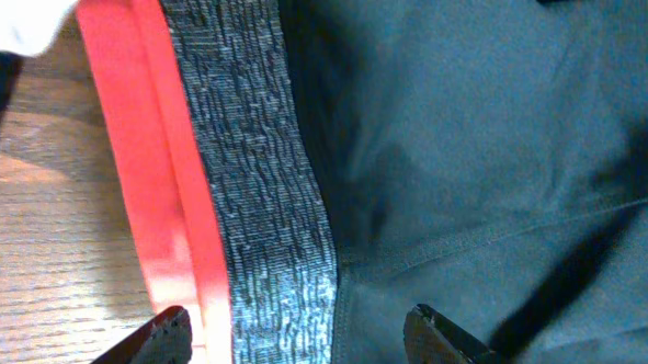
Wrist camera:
- Assuming grippers parked at each side edge of the image and the closer one picks things up, will the right gripper pick up the red strip?
A) no
B) yes
- A)
- If the goal is to get the red strip farther from the photo's vertical midline, should I tap its right or left side?
A) left
B) right
- B)
- Stitching this image onto the left end of a panorama, would the black fabric at x=225, y=32 sit nearer the stitch line than the far edge?
A) yes
B) no
- B)
